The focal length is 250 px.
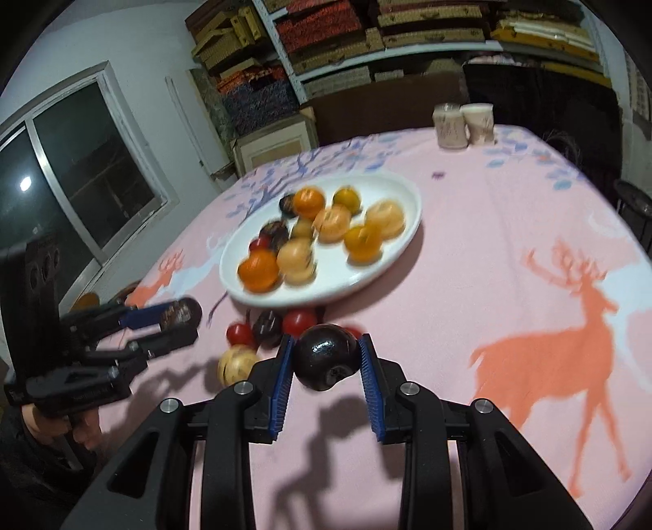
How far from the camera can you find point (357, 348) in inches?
4.50

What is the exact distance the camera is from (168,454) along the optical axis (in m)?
0.04

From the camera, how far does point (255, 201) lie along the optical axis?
52.4 cm

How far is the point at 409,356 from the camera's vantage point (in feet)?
0.57

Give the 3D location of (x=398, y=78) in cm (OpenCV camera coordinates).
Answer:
(36.4, -102.3, 94.7)

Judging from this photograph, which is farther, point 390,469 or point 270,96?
point 270,96

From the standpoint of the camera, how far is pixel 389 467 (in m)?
0.12

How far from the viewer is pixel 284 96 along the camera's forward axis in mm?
1267

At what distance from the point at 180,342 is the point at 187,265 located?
31.3 cm

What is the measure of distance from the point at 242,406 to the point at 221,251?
38.2 centimetres

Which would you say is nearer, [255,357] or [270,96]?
[255,357]

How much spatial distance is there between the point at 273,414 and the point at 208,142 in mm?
1820

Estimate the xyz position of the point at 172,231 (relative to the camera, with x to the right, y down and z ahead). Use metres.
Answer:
(-0.938, -0.279, 1.292)

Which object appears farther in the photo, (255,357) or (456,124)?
(456,124)

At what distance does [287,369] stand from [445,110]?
0.52m

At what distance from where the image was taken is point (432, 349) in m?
0.17

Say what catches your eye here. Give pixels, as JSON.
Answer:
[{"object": "dark window", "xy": [69, 171]}]

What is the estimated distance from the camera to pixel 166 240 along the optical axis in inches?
49.68
